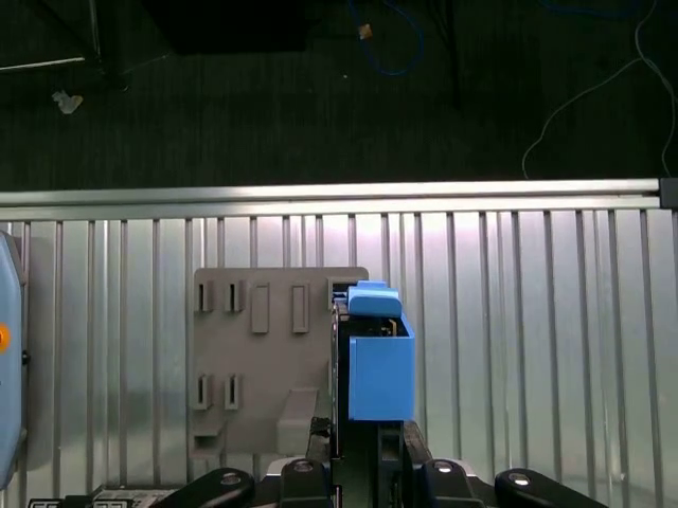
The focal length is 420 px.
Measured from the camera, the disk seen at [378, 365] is 11.9 cm away.
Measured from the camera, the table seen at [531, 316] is 50.4 cm away.
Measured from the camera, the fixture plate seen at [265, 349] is 49.1 cm away.
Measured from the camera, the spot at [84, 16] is 130.8 cm away.
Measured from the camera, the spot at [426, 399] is 49.9 cm away.
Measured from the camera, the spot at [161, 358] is 49.8 cm away.
